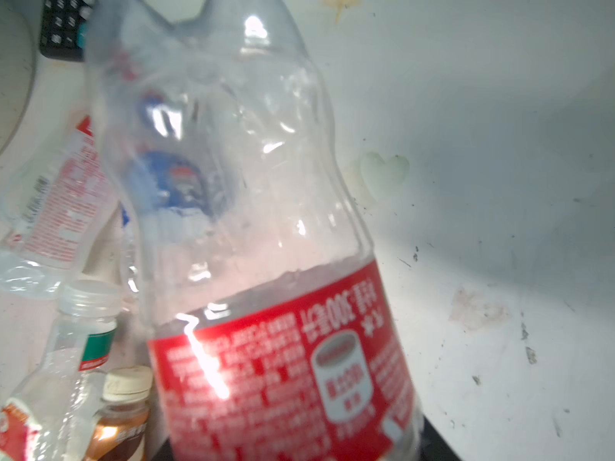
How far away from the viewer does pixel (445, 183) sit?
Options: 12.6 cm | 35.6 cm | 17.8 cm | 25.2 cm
17.8 cm
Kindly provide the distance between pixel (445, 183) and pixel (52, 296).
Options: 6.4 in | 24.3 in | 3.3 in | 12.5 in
12.5 in
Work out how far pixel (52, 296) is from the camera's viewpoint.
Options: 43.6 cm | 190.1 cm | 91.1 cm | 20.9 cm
20.9 cm
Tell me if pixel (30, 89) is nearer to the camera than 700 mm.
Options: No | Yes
Yes
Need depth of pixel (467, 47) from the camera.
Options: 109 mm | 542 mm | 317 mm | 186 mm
186 mm
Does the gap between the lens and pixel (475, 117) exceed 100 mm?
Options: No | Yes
Yes
